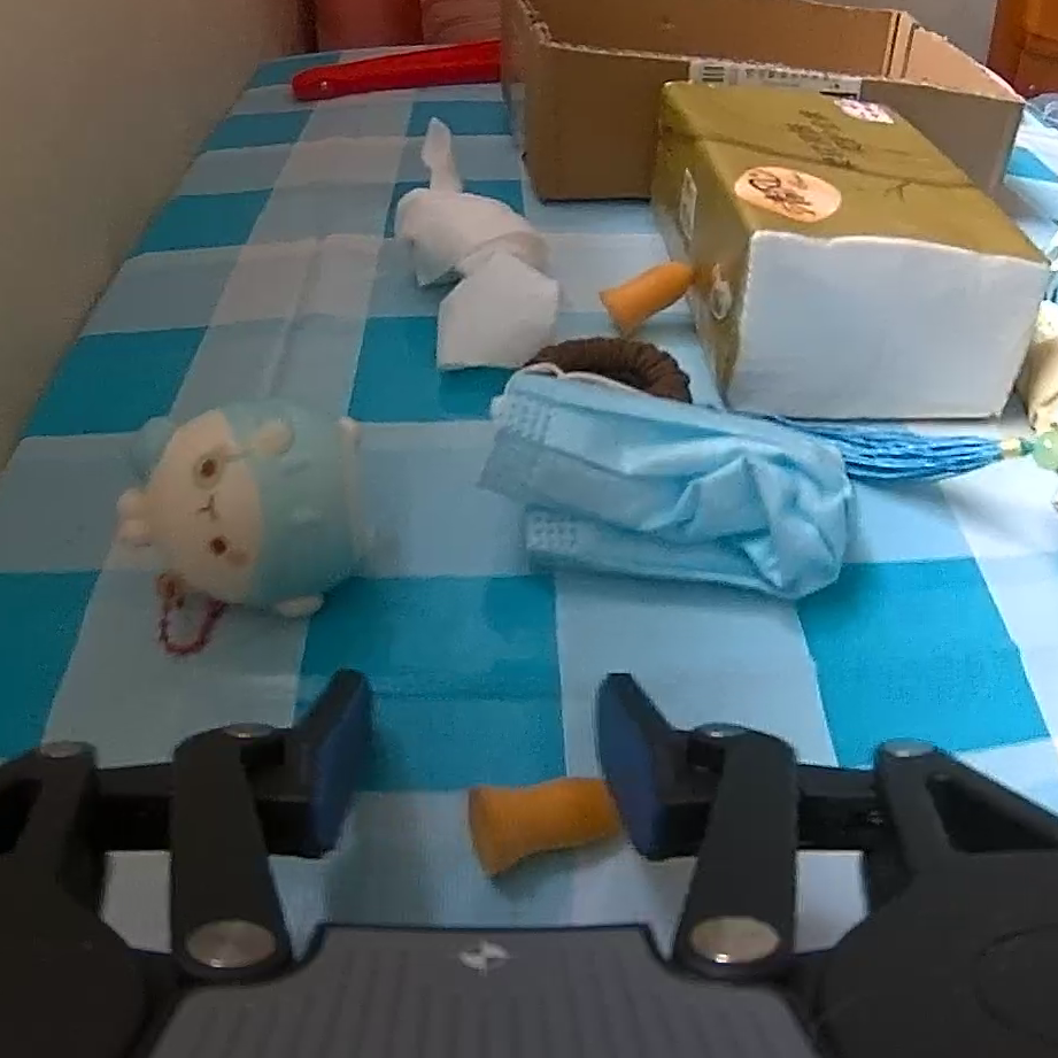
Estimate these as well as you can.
On screen, relative to the orange earplug near x=514, y=824, is the white tissue near x=501, y=310 up or down?
=> Up
Hey, can you tell me if the white tissue near x=501, y=310 is narrower than 20mm?
=> No
Destination is the orange earplug near x=514, y=824. Moving the white tissue near x=501, y=310 there: closer to the camera or farther from the camera?
=> Closer
